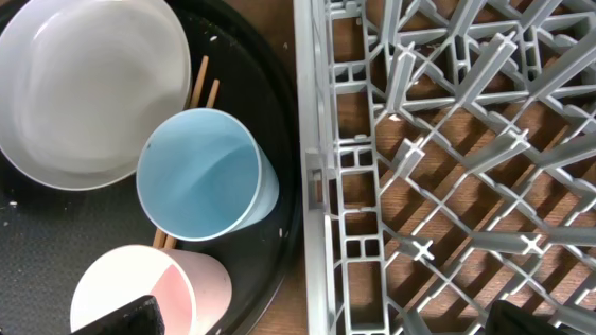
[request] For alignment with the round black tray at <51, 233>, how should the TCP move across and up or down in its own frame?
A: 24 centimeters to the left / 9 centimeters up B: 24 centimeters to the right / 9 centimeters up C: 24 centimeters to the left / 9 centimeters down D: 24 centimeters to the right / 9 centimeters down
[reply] C
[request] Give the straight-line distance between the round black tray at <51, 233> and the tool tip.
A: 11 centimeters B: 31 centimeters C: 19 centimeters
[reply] B
